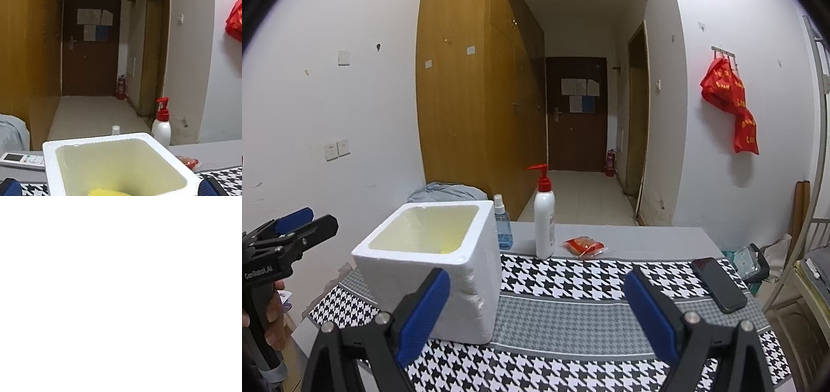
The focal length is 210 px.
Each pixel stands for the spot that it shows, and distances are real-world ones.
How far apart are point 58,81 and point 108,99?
100.5 centimetres

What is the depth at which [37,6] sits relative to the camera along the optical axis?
148.7 centimetres

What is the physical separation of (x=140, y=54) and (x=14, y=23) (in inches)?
84.67

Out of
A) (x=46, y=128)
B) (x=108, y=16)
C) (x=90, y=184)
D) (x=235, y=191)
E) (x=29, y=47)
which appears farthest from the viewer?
(x=108, y=16)

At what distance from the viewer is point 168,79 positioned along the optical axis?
2.176 meters

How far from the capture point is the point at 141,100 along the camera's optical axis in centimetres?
310.9

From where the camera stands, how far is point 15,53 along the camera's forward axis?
50.36 inches

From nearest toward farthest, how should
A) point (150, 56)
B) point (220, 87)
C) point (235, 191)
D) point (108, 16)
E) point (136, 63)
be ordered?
point (235, 191)
point (220, 87)
point (150, 56)
point (136, 63)
point (108, 16)

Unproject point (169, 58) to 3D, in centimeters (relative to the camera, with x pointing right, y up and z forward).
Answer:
(50.1, 40.9, 215.5)

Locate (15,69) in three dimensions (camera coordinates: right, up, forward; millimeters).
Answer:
(-705, 206, 1306)

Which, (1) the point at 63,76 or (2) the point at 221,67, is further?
(1) the point at 63,76

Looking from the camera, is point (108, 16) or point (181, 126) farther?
point (108, 16)

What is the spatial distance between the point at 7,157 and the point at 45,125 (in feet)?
5.610

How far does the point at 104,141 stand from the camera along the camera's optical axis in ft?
1.082

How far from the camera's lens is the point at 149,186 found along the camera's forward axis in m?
0.326

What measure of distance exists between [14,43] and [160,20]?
2076 mm

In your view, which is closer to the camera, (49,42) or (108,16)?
(49,42)

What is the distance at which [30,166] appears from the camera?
18.97 inches

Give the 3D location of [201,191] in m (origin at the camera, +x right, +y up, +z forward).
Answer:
(0.045, -0.050, 0.102)

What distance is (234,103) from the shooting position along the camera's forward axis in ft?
5.121

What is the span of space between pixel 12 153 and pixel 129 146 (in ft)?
1.191

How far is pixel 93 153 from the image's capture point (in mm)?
326

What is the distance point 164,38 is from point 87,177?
2323mm
